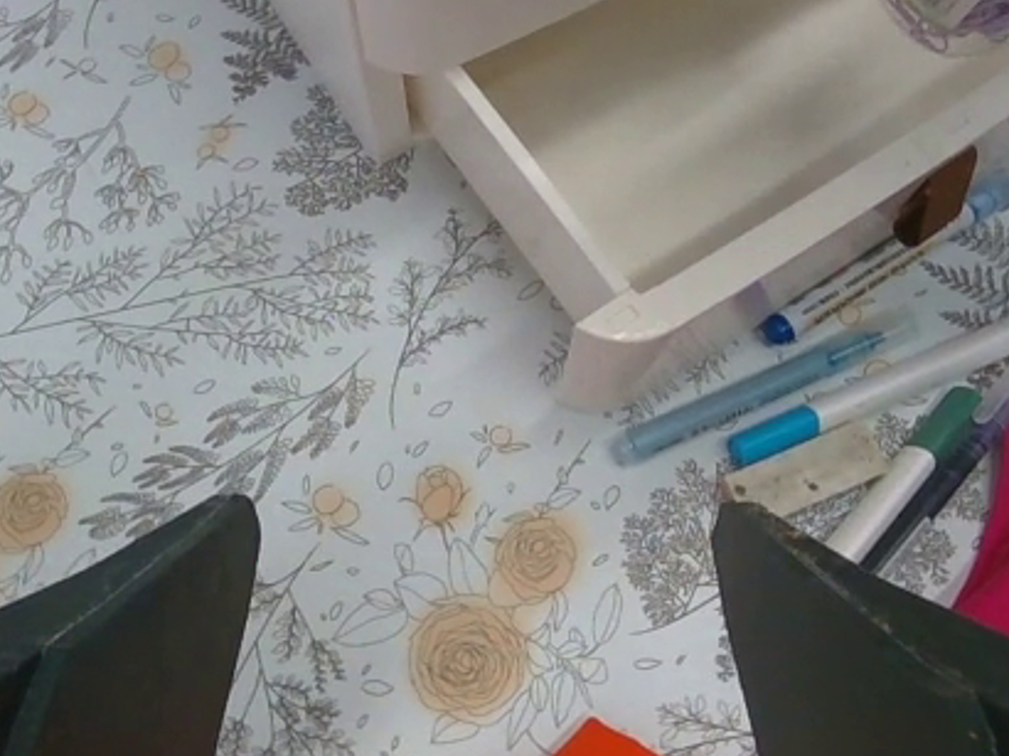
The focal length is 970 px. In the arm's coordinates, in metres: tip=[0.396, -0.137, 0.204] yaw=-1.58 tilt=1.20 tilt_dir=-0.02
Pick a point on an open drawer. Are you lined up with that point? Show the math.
Open drawer: at (712, 99)
Spot straight below the gripper: (478, 630)
Offset right in the picture ≈ 0.090 m
Offset up in the picture ≈ 0.205 m
Picture right, in the arm's axes = (cos(yaw), sin(yaw)) = (cos(-1.58), sin(-1.58)) = (-0.009, -1.000)
Picture up, in the arm's axes = (-sin(yaw), cos(yaw)) = (1.000, -0.009)
Move = offset right × picture right + offset up × picture up = 0.090 × (-0.009, -1.000) + 0.205 × (1.000, -0.009) = (0.204, -0.092) m
Goal = tip + move = (0.396, -0.137) + (0.204, -0.092) = (0.600, -0.229) m
Length of the move = √(0.204² + (-0.092)²) = 0.224 m
Lined up (within 0.02 m)? 0.224 ≥ 0.02, so no
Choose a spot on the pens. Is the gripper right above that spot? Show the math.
Pens: at (857, 390)
Spot straight below the gripper: (478, 630)
Offset right in the picture ≈ 0.133 m
Offset up in the picture ≈ 0.083 m
Picture right, in the arm's axes = (cos(yaw), sin(yaw)) = (cos(-1.58), sin(-1.58)) = (-0.009, -1.000)
Picture up, in the arm's axes = (-sin(yaw), cos(yaw)) = (1.000, -0.009)
Move = offset right × picture right + offset up × picture up = 0.133 × (-0.009, -1.000) + 0.083 × (1.000, -0.009) = (0.082, -0.134) m
Goal = tip + move = (0.396, -0.137) + (0.082, -0.134) = (0.478, -0.271) m
Length of the move = √(0.082² + (-0.134)²) = 0.157 m
Lined up (within 0.02 m)? 0.157 ≥ 0.02, so no
